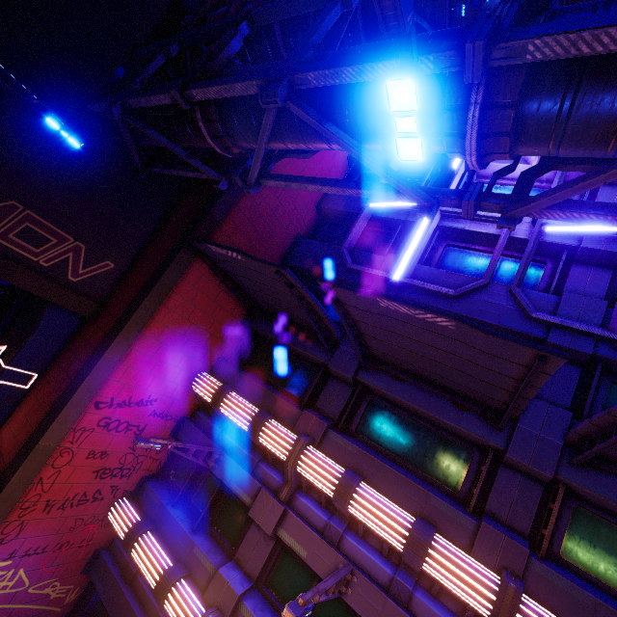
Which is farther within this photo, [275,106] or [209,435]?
[209,435]

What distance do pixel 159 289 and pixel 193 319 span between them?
174 centimetres

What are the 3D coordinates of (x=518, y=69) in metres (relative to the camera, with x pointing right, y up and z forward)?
(2.08, 2.37, 3.06)

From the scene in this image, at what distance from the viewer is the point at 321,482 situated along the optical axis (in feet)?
26.1

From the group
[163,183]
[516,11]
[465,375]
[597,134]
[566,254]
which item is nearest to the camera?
[516,11]

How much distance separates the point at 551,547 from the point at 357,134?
907 centimetres

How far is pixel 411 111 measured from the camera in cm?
237

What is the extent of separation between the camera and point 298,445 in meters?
8.53

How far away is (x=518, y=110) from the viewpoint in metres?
3.22

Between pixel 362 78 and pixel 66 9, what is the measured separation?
8799 mm

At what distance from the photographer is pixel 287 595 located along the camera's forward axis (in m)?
8.13

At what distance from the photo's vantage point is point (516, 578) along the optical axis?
5973 millimetres

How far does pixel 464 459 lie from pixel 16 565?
480 inches

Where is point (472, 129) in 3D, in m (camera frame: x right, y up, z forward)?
(1.84, 2.00, 3.45)

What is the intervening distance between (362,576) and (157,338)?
8.22 meters

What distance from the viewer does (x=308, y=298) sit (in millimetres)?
7918

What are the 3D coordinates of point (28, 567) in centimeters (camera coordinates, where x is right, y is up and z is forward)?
(-772, -713, 850)

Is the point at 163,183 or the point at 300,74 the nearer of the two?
the point at 300,74

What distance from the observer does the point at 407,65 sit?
2232 mm

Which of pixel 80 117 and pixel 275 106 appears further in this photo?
pixel 80 117

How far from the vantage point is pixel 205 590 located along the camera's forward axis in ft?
27.2

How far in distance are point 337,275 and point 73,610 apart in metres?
14.1

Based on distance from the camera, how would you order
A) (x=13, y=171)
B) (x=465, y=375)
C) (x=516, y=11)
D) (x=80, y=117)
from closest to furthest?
(x=516, y=11) → (x=465, y=375) → (x=13, y=171) → (x=80, y=117)
